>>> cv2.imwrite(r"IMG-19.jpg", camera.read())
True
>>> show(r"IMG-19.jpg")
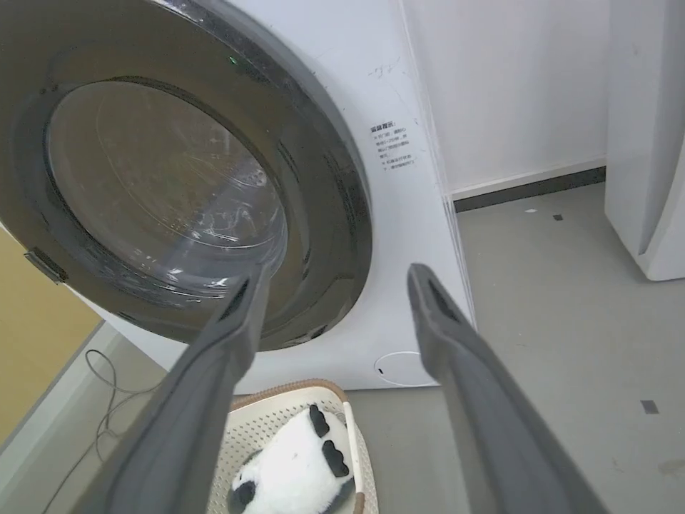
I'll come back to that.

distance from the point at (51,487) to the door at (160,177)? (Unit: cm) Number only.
89.3
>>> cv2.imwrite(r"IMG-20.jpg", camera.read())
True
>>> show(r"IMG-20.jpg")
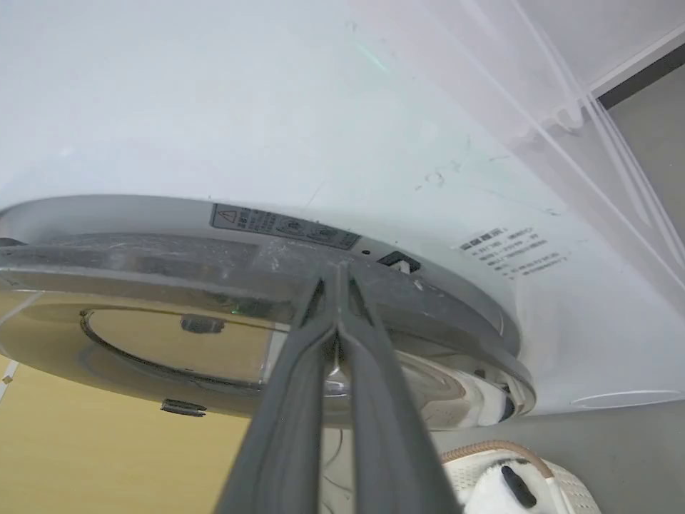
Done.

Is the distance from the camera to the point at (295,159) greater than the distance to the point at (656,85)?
No.
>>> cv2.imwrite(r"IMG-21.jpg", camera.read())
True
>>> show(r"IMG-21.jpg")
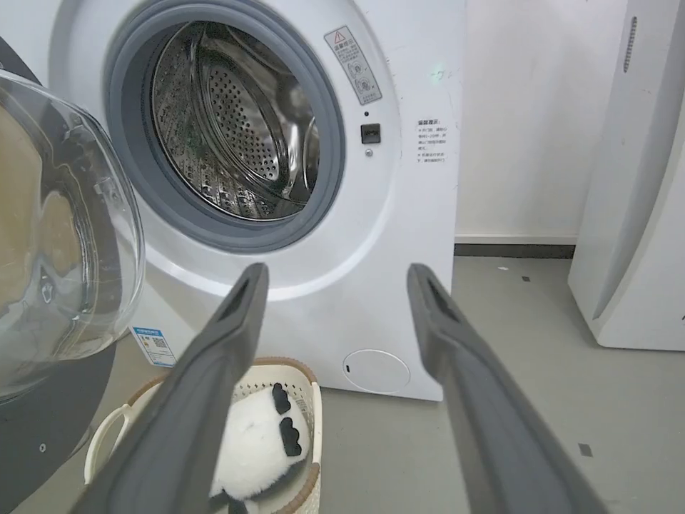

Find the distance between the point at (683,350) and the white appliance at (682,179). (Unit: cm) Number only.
37.8
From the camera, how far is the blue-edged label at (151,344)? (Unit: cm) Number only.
71.1
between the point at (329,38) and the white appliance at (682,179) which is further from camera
white appliance at (682,179)
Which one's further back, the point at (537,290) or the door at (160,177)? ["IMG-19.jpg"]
point at (537,290)
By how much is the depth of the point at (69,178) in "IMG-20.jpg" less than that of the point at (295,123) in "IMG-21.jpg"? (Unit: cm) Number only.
65.5
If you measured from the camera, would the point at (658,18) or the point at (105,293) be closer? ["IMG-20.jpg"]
point at (105,293)
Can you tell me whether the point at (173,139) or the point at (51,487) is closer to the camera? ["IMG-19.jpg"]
point at (173,139)
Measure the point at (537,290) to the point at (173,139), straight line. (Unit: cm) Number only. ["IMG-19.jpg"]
69.8
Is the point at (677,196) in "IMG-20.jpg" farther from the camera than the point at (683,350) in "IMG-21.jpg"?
No.
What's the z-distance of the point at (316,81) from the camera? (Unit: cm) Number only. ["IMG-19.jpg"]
29.0
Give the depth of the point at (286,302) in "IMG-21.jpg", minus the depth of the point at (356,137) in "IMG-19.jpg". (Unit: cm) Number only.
23.4
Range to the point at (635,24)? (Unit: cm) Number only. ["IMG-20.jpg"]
52.9
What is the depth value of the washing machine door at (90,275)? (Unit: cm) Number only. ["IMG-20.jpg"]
12.9
